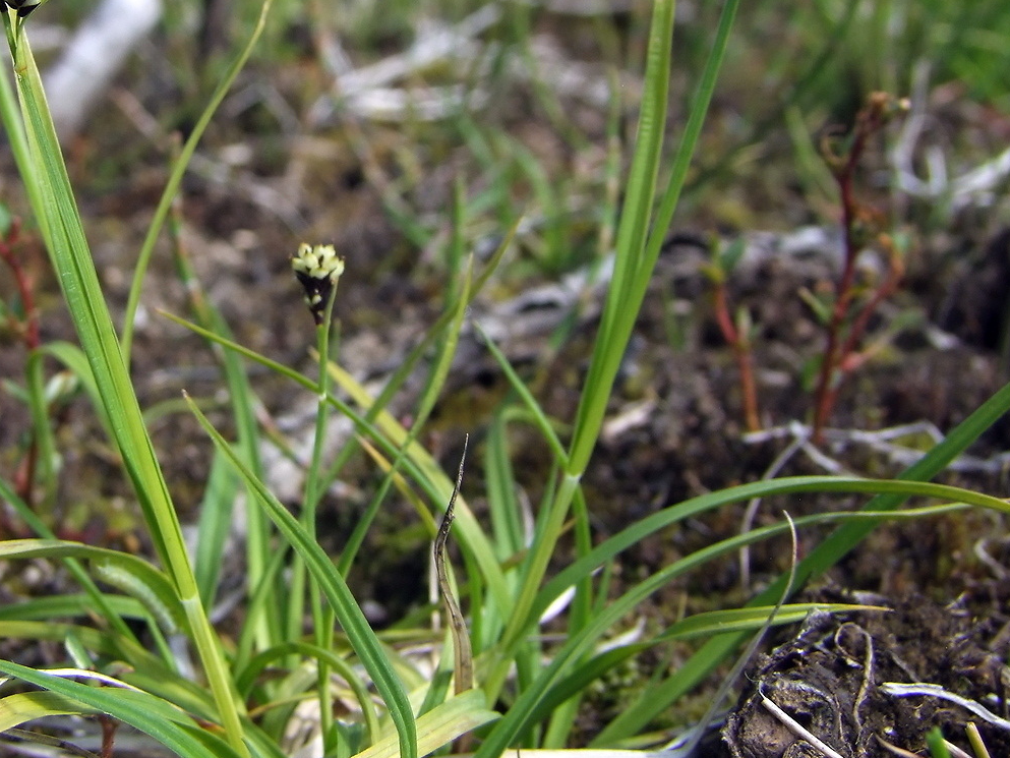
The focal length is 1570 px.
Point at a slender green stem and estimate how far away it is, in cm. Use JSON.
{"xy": [116, 371], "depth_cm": 17.3}
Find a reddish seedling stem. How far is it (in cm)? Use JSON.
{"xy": [852, 250], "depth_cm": 23.4}
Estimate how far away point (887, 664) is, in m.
0.195
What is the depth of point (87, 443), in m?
0.271
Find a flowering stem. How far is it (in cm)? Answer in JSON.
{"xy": [308, 523], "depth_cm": 19.0}
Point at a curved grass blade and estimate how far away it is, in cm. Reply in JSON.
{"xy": [352, 630], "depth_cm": 17.4}
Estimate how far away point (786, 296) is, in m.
0.288
